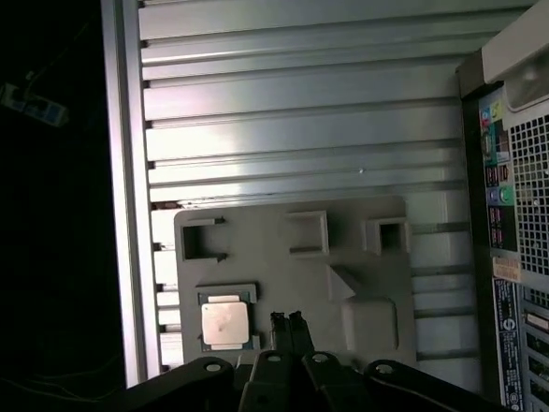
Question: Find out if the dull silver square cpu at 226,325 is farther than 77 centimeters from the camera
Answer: no

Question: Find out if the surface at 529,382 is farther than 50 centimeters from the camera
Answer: no

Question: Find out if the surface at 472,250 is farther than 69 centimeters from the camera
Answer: no

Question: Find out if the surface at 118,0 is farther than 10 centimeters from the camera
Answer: yes

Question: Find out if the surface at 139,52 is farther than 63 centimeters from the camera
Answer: no

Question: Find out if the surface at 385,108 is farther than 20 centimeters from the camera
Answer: yes

